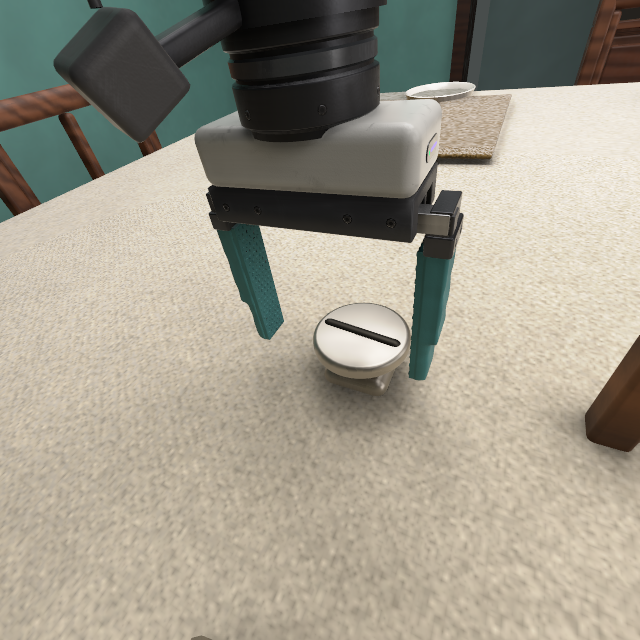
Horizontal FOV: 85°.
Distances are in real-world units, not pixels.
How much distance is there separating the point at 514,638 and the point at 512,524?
51mm

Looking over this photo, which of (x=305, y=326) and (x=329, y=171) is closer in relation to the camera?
(x=329, y=171)

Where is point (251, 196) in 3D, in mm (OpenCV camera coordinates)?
(-35, -63, 176)

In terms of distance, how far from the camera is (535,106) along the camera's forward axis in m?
0.796

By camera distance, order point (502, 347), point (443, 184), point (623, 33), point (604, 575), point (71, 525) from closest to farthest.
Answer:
1. point (604, 575)
2. point (71, 525)
3. point (502, 347)
4. point (443, 184)
5. point (623, 33)

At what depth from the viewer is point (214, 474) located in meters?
0.240

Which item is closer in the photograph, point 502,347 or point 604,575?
point 604,575

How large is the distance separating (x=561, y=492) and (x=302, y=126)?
0.794 ft

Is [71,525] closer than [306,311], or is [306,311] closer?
[71,525]

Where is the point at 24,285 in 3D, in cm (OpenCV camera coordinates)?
(-40.4, -4.7, 47.4)

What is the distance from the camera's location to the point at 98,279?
18.13 inches

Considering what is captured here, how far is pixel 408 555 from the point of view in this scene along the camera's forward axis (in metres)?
0.191

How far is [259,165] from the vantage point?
0.529 ft

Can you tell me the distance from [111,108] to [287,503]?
21.7 cm

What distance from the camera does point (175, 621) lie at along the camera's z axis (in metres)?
0.183

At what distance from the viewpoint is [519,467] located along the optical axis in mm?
218

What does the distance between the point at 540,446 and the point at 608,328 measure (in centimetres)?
14.0

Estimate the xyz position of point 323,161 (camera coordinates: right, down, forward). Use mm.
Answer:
(1, -67, 146)

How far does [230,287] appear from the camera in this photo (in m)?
0.407

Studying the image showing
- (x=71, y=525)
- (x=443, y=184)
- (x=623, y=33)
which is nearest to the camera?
(x=71, y=525)

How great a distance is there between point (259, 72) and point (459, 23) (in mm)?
2897

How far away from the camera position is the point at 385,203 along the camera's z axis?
14.7 centimetres

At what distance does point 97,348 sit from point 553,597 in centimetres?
40.5
